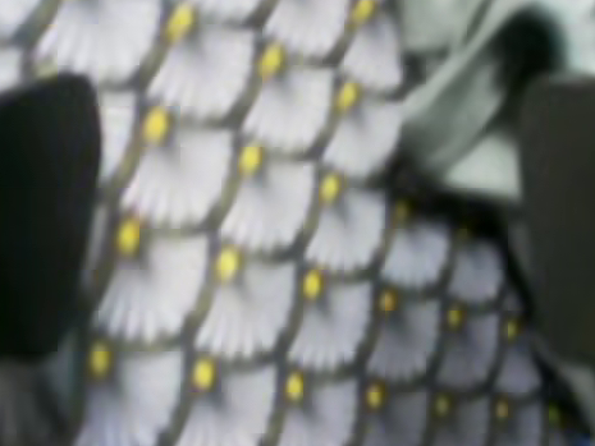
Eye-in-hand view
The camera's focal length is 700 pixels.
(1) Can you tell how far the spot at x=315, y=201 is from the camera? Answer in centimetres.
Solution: ~19.2 cm
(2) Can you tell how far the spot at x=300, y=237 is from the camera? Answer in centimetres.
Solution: ~18.9 cm
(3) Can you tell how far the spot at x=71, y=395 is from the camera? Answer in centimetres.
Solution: ~15.4 cm
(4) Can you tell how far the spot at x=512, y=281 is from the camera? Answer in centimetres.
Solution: ~23.8 cm
